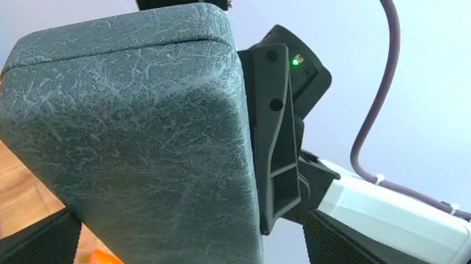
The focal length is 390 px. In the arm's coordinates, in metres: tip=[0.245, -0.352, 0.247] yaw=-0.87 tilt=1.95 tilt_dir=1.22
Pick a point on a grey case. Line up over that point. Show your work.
Grey case: pixel (120, 116)
Where the gripper would land: below the picture
Offset right in the picture ≈ -0.044 m
Offset up in the picture ≈ -0.056 m (measured parallel to the ground, though from here the point appears above the landing spot)
Picture right, in the arm's axes = (cos(yaw), sin(yaw)) = (cos(-0.87), sin(-0.87)) = (0.645, -0.764)
Picture up, in the arm's axes = (-sin(yaw), cos(yaw)) = (0.764, 0.645)
Move = offset right × picture right + offset up × picture up = -0.044 × (0.645, -0.764) + (-0.056) × (0.764, 0.645) = (-0.071, -0.003) m
Goal = tip + move = (0.245, -0.352) + (-0.071, -0.003) = (0.174, -0.355) m
Distance to move = √((-0.071)² + (-0.003)²) = 0.071 m
Already lined up (within 0.02 m)? 0.071 ≥ 0.02, so no
